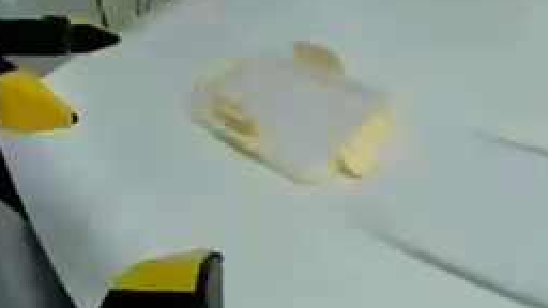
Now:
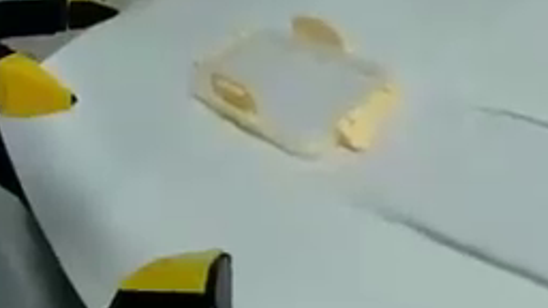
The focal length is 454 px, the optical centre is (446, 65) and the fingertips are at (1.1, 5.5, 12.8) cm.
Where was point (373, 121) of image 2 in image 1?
[372, 147]
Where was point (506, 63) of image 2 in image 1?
[503, 89]
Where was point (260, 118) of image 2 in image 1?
[260, 143]
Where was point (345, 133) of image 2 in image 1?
[345, 159]
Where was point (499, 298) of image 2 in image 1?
out of view
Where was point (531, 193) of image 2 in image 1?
[529, 219]
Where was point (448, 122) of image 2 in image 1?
[446, 148]
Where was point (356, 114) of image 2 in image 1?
[355, 140]
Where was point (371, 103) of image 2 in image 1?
[370, 129]
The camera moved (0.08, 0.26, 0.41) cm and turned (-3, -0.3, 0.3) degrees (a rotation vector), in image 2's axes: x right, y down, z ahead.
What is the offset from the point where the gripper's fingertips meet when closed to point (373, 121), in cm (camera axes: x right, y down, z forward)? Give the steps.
Match in image 1: (372, 147)
Lens distortion: small
With the camera's turn undone = (372, 147) rotated by (3, 0.3, -0.3) degrees = (375, 123)
Parallax in x = 375 - 373 = 2 px, too small to triangulate
Depth ≈ 31.5 cm
Right of the camera ≈ -5.2 cm
Down from the camera ≈ 4.0 cm
Offset = (right, down, depth) - fingertips = (-5.2, 4.0, 31.5) - (1.1, 5.5, 12.8) = (-6.3, -1.5, 18.7) cm
Between the fingers? no
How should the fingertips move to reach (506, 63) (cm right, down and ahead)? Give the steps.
Match in image 1: (503, 89)
Lens distortion: small
With the camera's turn undone = (503, 89) rotated by (3, 0.3, -0.3) degrees = (505, 65)
Parallax in y = 65 - 63 = 2 px, too small to triangulate
Depth ≈ 36.9 cm
Right of the camera = (x - centre x) · depth / focal length = (506 - 446) · 36.9 / 454 = 4.9 cm
Down from the camera = (y - centre y) · depth / focal length = (63 - 65) · 36.9 / 454 = -0.2 cm
Offset = (right, down, depth) - fingertips = (4.9, -0.2, 36.9) - (1.1, 5.5, 12.8) = (3.8, -5.7, 24.1) cm
Between the fingers? no
